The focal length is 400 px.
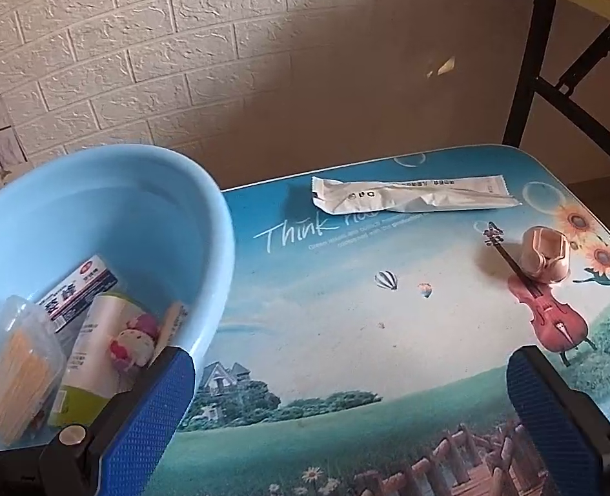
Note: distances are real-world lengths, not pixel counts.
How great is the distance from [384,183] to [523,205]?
0.445 feet

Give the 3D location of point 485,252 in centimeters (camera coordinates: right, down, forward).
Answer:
(14.1, 0.4, 29.0)

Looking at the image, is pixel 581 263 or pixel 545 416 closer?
pixel 545 416

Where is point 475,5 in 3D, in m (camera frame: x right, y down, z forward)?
(0.327, -0.485, 0.629)

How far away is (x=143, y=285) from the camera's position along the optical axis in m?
0.28

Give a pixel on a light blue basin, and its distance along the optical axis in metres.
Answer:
[48, 251], 0.271 metres

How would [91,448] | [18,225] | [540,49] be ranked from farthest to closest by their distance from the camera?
[540,49]
[18,225]
[91,448]

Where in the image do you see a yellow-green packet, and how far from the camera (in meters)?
(99,354), 0.196 meters

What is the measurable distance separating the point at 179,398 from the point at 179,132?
0.72m

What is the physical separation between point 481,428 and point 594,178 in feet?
4.15

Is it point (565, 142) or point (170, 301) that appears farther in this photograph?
point (565, 142)

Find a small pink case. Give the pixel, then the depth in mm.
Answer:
(545,254), 254 mm

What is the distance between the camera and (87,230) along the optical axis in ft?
0.91

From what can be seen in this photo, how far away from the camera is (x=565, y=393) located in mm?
75

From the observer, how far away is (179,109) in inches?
27.73

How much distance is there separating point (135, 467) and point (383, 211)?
291mm

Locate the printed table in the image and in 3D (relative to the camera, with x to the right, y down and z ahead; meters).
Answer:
[351, 349], at (0.029, 0.064, 0.244)

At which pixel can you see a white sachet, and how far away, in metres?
(416, 193), 0.319 metres

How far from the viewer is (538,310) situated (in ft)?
0.81

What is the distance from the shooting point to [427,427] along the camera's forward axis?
20.1cm

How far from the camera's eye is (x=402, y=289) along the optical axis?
0.27 m

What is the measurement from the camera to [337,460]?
0.638ft
